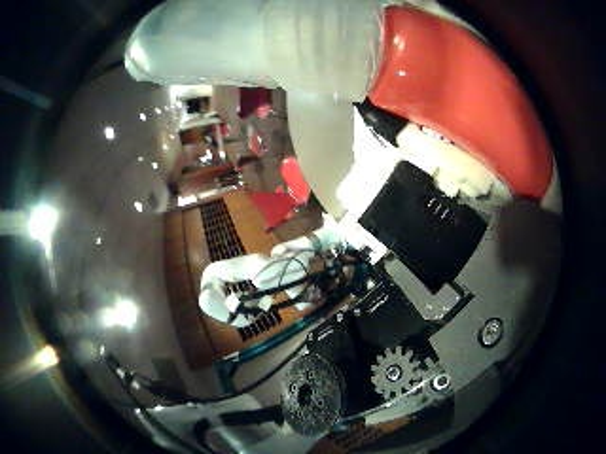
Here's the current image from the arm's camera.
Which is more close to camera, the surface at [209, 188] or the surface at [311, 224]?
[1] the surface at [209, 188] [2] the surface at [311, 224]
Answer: [2]
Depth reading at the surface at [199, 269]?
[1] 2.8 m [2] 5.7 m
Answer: [1]
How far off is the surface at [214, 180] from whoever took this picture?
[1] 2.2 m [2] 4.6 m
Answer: [2]
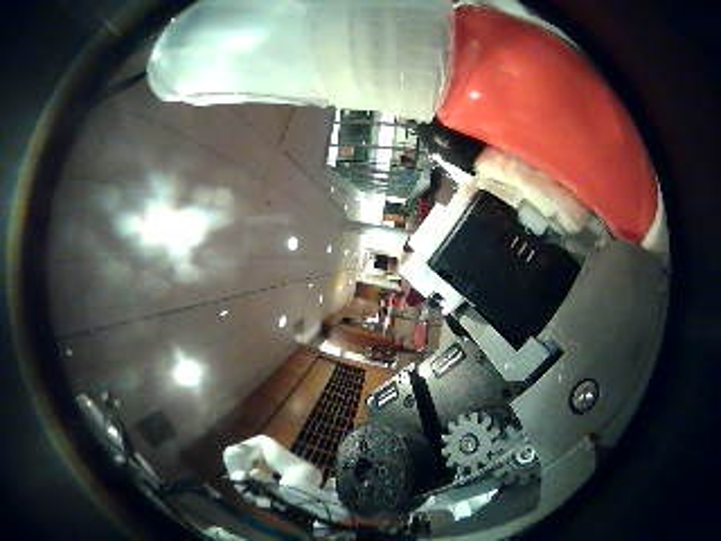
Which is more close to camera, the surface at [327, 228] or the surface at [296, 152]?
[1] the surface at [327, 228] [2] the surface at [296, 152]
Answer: [2]
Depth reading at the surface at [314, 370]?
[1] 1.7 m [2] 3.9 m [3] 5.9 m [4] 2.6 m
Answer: [2]
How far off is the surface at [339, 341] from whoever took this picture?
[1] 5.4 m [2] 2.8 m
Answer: [1]
